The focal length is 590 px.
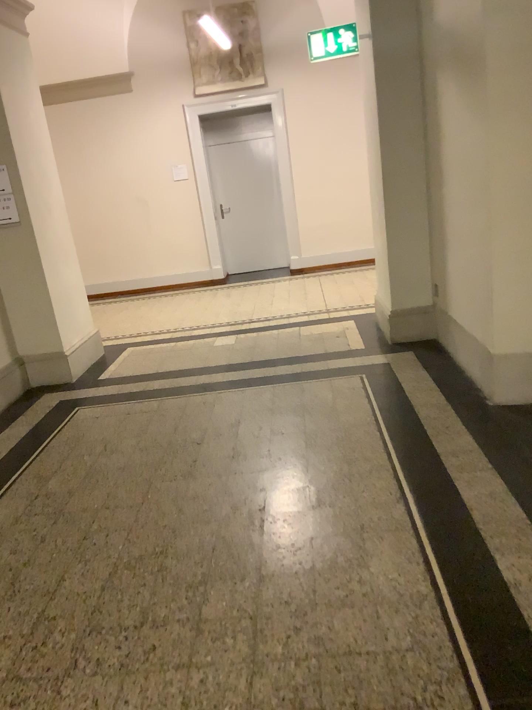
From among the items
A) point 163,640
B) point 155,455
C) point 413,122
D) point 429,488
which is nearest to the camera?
point 163,640

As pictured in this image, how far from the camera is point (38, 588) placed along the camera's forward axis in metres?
2.30

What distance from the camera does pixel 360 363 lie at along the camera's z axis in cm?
430

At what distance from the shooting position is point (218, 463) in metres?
3.11

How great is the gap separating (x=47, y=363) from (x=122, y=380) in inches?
26.3

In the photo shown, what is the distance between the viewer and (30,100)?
182 inches

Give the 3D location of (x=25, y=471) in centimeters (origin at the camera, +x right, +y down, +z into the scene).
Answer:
(-137, 71, 334)

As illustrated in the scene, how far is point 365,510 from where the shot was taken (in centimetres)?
249

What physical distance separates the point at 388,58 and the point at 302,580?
141 inches

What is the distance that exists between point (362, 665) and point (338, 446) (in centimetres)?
144

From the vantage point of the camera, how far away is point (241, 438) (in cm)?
338

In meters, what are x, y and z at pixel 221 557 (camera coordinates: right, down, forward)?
(-0.17, 0.83, 2.32)

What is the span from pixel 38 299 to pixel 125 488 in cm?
228

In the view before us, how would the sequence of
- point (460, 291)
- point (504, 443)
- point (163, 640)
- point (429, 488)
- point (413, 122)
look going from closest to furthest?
1. point (163, 640)
2. point (429, 488)
3. point (504, 443)
4. point (460, 291)
5. point (413, 122)

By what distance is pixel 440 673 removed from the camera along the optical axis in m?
1.66

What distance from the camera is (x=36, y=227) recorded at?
15.2 feet

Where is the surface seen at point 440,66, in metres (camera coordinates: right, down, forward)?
(1.04, -1.66, 3.48)

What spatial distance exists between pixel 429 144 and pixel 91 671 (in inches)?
150

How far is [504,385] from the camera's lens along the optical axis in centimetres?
322

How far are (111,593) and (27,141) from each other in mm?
3680

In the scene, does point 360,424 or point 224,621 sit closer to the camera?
point 224,621

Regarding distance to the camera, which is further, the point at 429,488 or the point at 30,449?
the point at 30,449

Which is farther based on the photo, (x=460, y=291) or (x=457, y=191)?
(x=460, y=291)
